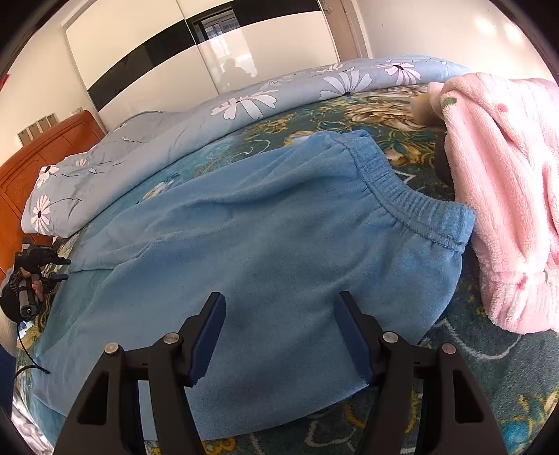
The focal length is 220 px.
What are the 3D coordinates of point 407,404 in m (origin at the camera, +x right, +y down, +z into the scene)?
(0.037, 0.047, 0.040)

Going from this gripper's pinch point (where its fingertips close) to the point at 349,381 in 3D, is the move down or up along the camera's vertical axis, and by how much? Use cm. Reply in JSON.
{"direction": "down", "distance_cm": 3.1}

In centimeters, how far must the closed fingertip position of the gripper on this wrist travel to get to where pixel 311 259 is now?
3.3

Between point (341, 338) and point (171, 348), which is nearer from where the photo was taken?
point (171, 348)

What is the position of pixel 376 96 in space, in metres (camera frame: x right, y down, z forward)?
(0.232, -0.344, 0.386)

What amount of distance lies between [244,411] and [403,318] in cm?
9.5

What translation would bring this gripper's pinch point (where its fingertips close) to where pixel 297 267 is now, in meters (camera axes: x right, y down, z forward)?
(0.011, -0.019, 0.008)

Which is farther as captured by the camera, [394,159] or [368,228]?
[394,159]

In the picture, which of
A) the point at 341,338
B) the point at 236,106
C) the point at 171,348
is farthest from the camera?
the point at 236,106

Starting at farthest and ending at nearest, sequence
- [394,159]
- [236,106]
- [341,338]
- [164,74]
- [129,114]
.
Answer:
1. [129,114]
2. [164,74]
3. [236,106]
4. [394,159]
5. [341,338]

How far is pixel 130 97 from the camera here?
1.178m

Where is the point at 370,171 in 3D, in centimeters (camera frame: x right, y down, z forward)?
(7.4, -5.6, 15.6)

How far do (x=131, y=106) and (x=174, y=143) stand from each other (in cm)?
154.7

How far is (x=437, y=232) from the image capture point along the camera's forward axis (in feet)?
0.301

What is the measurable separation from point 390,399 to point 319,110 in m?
0.481

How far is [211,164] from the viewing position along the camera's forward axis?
36.4 cm

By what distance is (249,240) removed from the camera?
0.166 metres

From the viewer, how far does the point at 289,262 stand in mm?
142

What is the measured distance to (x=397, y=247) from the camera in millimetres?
114

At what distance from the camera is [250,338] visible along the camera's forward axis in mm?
114

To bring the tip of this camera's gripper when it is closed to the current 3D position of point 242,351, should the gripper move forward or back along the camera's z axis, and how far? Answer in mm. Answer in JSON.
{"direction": "back", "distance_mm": 19}

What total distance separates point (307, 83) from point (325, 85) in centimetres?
4.6

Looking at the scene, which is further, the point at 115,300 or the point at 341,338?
the point at 115,300

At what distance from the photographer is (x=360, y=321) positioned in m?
0.084

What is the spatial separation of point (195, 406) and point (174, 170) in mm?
475

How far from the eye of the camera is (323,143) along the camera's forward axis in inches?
7.81
